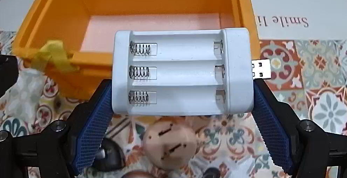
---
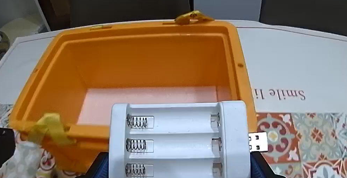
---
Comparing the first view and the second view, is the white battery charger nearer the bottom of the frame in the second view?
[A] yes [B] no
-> [A] yes
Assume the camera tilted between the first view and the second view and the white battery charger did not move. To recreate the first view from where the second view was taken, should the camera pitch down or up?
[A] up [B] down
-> [B] down
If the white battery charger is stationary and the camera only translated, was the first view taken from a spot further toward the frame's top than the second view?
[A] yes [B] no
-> [B] no
